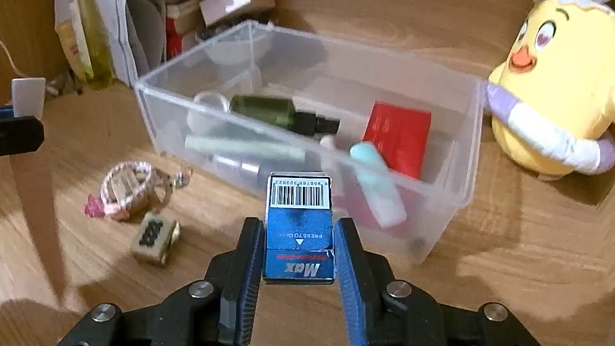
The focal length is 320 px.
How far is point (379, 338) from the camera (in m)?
0.065
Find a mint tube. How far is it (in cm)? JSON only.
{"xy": [244, 146], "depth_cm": 21.7}
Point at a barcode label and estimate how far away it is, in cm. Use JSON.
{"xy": [299, 193], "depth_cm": 13.5}
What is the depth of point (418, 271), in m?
0.196
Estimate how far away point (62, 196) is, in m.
0.246
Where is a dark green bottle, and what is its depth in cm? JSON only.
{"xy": [272, 111], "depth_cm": 27.0}
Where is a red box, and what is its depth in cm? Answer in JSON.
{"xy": [398, 127], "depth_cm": 27.3}
